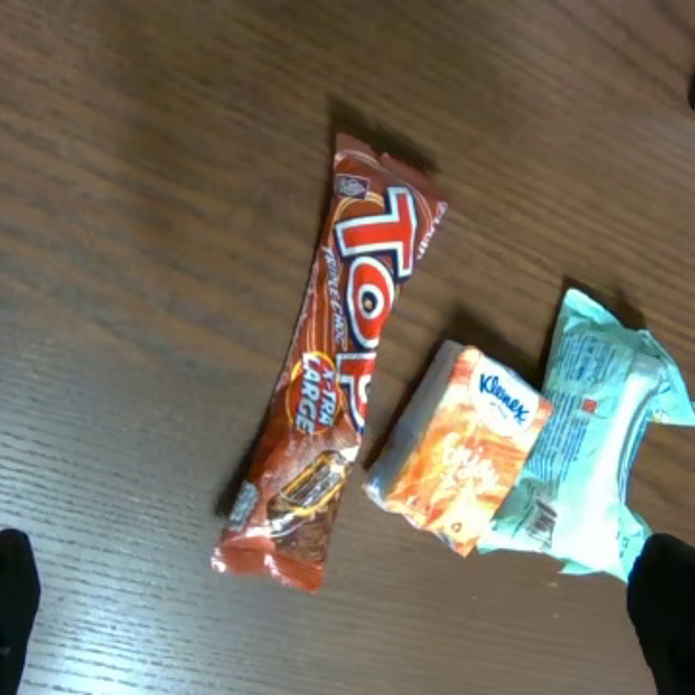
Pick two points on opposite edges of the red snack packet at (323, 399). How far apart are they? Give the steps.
Real span: about 17.0 cm
Edges: (271, 576), (395, 160)
Span in the image = sqrt((395 - 271)^2 + (576 - 160)^2) = 434 px
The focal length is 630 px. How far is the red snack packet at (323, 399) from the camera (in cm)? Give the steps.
Depth = focal length * real span / span in the image = 630 * 17.0 / 434 = 24.7 cm
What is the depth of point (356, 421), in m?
0.237
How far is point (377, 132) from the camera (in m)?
0.254
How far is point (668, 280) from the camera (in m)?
0.306
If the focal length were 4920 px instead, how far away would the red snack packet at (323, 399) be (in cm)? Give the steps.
Depth = focal length * real span / span in the image = 4920 * 17.0 / 434 = 192.7 cm
